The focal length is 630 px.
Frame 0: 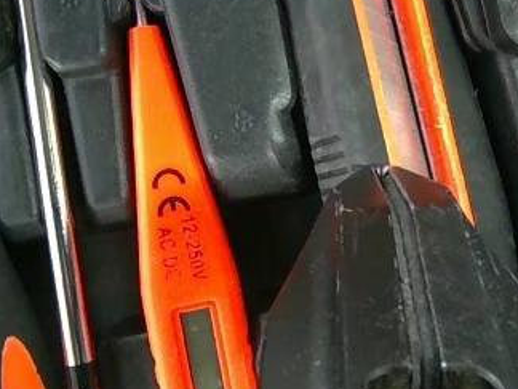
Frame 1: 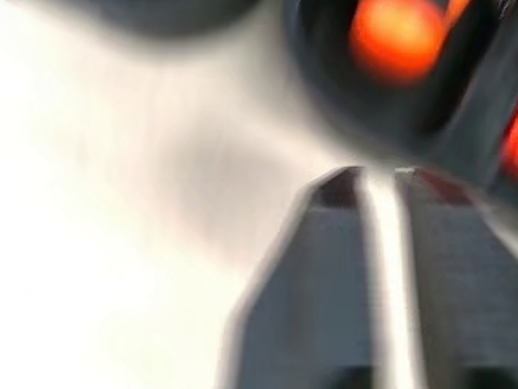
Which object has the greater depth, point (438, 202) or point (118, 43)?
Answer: Point (118, 43)
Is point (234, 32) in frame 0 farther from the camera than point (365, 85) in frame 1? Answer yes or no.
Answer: No
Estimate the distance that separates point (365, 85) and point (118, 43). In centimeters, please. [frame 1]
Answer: 6 centimeters
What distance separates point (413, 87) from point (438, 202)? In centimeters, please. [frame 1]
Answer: 6 centimeters
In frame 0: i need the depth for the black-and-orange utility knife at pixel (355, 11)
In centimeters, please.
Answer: 11 centimeters
